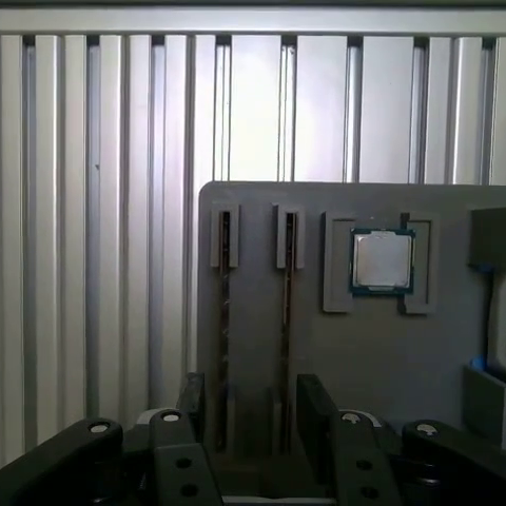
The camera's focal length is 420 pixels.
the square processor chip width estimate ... 0.034 metres
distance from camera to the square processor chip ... 0.234 metres
